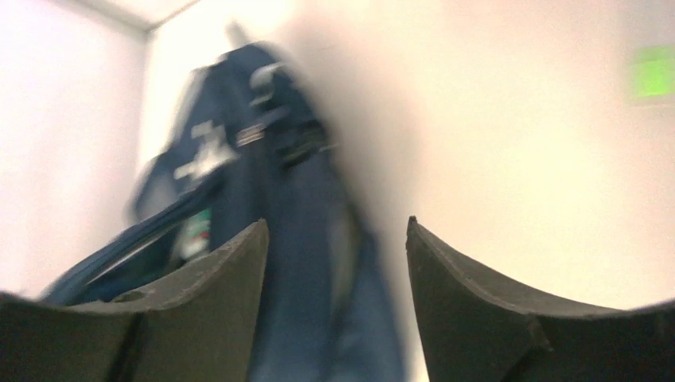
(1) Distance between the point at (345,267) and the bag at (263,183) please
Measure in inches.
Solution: roughly 3.6 inches
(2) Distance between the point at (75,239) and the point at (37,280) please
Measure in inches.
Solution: roughly 3.2 inches
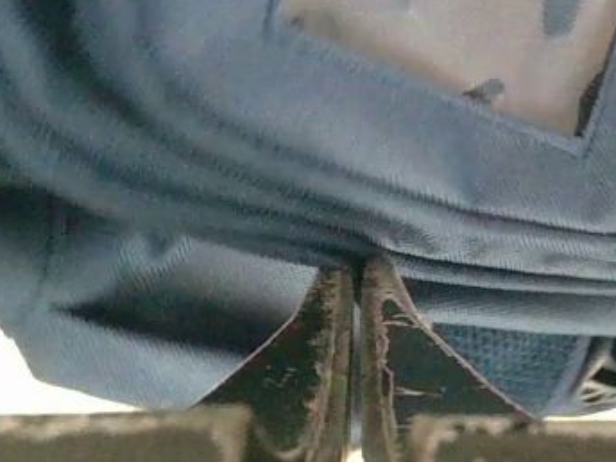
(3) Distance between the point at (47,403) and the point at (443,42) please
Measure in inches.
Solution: roughly 5.0 inches
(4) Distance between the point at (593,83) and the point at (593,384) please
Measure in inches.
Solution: roughly 3.9 inches
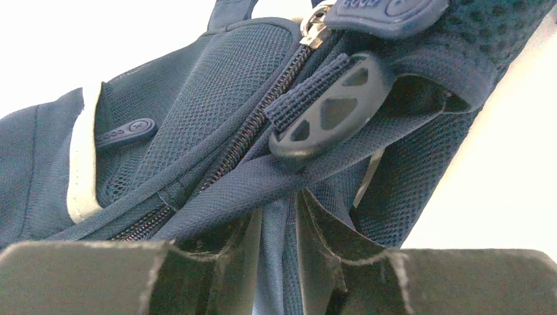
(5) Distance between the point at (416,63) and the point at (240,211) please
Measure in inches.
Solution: roughly 3.0 inches
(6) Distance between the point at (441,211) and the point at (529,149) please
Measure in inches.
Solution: roughly 2.6 inches
